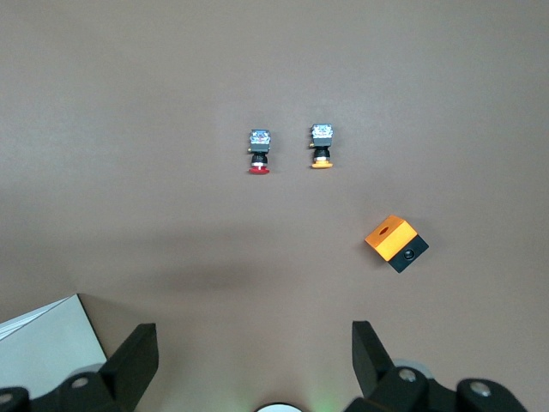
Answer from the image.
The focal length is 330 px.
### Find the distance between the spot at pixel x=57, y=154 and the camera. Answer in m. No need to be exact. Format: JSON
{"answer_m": 0.63}

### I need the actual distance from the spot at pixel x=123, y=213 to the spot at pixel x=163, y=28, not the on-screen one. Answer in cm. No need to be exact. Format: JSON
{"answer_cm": 35}

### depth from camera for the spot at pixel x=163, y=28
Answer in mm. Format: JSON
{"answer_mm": 604}

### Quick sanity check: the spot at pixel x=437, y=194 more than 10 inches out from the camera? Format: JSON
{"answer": true}

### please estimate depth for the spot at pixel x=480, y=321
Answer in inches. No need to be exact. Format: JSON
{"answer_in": 26}

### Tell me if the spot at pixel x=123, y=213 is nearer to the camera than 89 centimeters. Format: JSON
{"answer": true}

